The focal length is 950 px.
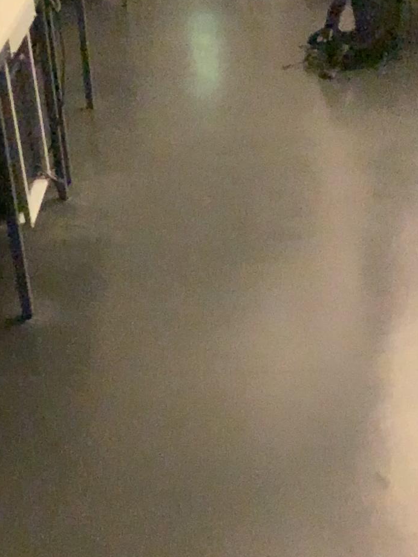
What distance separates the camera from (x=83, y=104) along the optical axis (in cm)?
401

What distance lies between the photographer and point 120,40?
4791 mm

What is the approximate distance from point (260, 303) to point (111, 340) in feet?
1.40

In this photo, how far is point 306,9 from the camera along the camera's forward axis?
5.12m

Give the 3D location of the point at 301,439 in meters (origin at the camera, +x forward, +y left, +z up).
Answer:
(2.12, -0.20, -0.36)

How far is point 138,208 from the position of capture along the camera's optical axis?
10.4ft

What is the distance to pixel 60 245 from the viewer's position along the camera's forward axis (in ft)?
9.77

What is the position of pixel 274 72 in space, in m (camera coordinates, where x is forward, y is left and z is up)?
(4.26, -0.28, 0.90)

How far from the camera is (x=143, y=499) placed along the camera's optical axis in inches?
77.3

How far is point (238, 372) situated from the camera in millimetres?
2348

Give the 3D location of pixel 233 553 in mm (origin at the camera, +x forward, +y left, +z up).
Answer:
(1827, -47, -528)

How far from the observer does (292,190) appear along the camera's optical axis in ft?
10.6

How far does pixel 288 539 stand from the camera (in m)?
1.86
